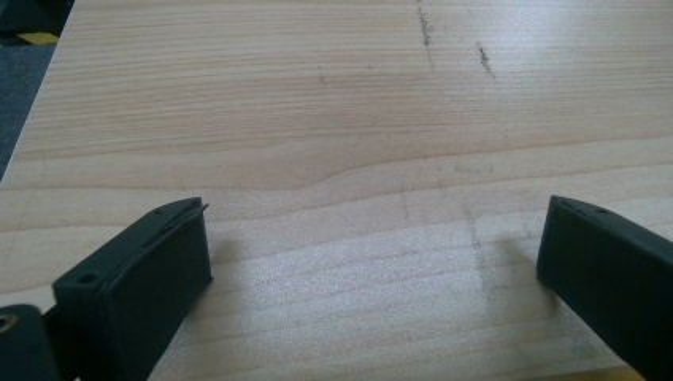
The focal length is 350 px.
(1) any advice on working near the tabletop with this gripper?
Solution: Come down slowly and stop short of the surface so the fingertips don't scrape the wood.
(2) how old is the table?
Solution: Can't tell the table's age from a photo.
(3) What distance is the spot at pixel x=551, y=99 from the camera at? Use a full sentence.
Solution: From the viewpoint of this photo, the spot at pixel x=551, y=99 is 12.8 cm away.
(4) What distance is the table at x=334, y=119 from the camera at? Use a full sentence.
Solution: The estimated depth of the table at x=334, y=119 from the camera is 12.4 cm.
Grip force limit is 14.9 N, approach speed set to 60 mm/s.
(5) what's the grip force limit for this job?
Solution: The grip force limit is 14.9 N.
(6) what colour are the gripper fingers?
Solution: Black
